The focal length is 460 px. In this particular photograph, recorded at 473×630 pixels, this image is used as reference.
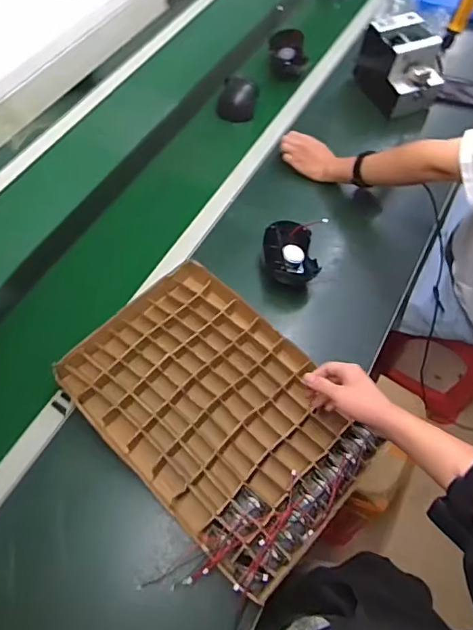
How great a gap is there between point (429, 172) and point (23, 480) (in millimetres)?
856

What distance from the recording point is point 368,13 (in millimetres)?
1293

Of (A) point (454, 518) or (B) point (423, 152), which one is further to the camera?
(B) point (423, 152)

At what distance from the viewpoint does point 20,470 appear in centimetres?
73.1

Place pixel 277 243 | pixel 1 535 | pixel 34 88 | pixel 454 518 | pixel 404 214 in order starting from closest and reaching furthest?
pixel 34 88, pixel 454 518, pixel 1 535, pixel 277 243, pixel 404 214

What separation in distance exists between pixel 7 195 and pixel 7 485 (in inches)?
24.59

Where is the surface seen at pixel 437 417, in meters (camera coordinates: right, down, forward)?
(0.622, 0.313, 1.488)

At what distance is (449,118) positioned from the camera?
1223 mm

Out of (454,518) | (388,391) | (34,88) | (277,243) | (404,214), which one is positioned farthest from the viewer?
(388,391)

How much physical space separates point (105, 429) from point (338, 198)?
0.71 metres

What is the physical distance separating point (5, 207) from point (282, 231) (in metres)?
0.63

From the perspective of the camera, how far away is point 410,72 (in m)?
1.06

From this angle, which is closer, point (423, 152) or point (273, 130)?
point (423, 152)

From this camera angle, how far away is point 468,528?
1.536ft

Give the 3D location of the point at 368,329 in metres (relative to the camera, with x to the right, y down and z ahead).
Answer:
(0.241, 0.024, 0.861)

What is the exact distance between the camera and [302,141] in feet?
3.23

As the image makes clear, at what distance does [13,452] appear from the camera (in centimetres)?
73.9

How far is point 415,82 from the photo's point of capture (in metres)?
1.07

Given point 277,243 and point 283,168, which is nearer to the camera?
point 277,243

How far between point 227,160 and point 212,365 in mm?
634

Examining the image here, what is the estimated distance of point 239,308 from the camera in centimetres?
82.2

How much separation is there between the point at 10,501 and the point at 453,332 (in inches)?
39.22

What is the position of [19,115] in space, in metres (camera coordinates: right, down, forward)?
(-0.211, -0.194, 0.427)
